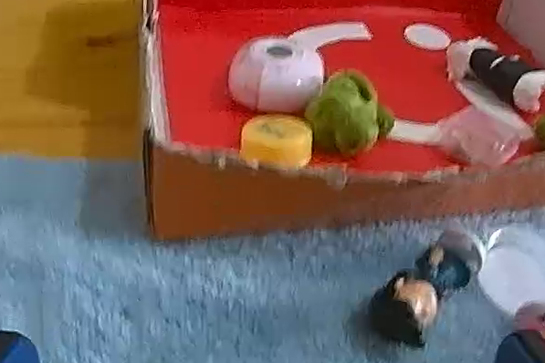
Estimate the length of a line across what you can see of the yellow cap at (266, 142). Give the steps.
Actual size: about 3.0 cm
Opposite edges: (240, 142), (311, 142)
Size in pixels = 311 - 240 = 71 px
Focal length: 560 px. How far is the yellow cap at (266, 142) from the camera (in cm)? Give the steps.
Depth = focal length * actual size / size in pixels = 560 * 3.0 / 71 = 23.7 cm
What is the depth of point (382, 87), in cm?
31.4
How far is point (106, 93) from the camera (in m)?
0.295
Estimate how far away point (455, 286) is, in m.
0.200
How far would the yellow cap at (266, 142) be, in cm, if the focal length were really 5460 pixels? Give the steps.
Depth = focal length * actual size / size in pixels = 5460 * 3.0 / 71 = 230.7 cm
